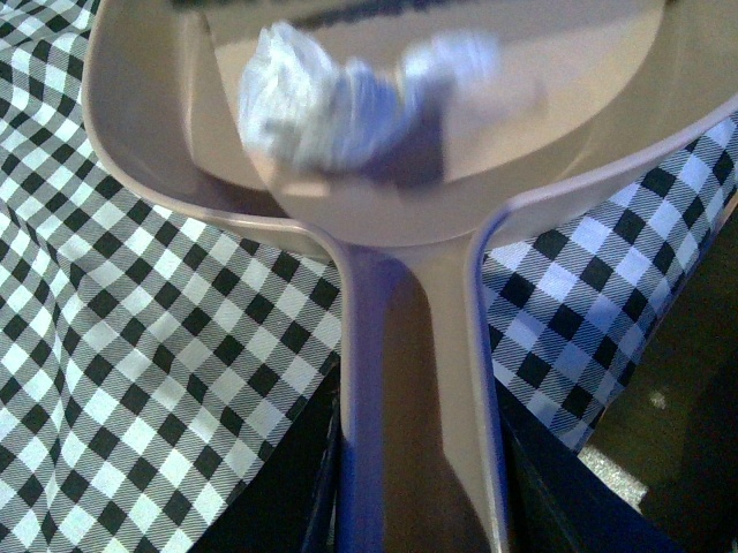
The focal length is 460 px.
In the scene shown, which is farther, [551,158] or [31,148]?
[31,148]

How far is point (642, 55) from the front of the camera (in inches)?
6.29

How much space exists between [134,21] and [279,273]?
0.120m

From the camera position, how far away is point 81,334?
18.9cm

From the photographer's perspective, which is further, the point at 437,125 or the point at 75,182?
the point at 75,182

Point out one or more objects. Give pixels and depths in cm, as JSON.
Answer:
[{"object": "dustpan handle", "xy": [415, 391], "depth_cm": 9.5}]

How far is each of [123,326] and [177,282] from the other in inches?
1.11

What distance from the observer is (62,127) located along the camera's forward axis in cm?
23.6

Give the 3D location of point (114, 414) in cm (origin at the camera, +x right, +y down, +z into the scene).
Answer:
(-10.1, 5.2, 18.1)

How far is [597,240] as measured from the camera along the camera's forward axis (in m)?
0.161

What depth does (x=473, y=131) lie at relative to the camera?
17.7 cm

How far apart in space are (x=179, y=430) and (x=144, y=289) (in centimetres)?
6.1

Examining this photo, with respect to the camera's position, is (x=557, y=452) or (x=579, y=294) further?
(x=579, y=294)

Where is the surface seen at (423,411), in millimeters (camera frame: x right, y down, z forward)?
(11, 26, 92)

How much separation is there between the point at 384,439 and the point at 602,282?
4.42 inches

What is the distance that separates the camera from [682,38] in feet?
0.487

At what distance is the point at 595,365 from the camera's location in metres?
0.163

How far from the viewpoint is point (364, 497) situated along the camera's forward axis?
8.0 centimetres
